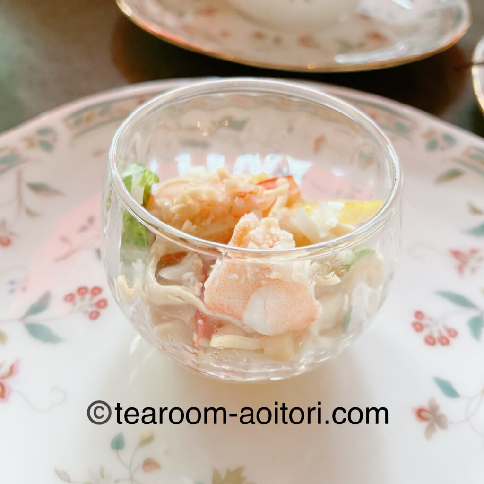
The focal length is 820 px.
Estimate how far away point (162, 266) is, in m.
0.19
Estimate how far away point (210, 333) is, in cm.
19.0
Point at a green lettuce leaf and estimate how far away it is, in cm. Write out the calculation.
Pixel: (128, 221)
Edge pixels: (133, 244), (141, 163)
Apparent size = sqrt((141 - 133)^2 + (244 - 163)^2) = 81 px
Physical size ≈ 1.9 cm
Distance = focal length * physical size / apparent size = 820 * 1.9 / 81 = 19.2 cm
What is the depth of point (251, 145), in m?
0.27
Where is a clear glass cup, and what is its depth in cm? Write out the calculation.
Pixel: (319, 267)
Edge pixels: (237, 381), (268, 81)
Apparent size = sqrt((268 - 237)^2 + (381 - 81)^2) = 302 px
Physical size ≈ 7.3 cm
Distance = focal length * physical size / apparent size = 820 * 7.3 / 302 = 19.8 cm
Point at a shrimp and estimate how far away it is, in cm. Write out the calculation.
Pixel: (208, 203)
Edge pixels: (146, 207), (275, 198)
Apparent size = sqrt((275 - 146)^2 + (207 - 198)^2) = 129 px
Physical size ≈ 3.3 cm
Distance = focal length * physical size / apparent size = 820 * 3.3 / 129 = 21.0 cm
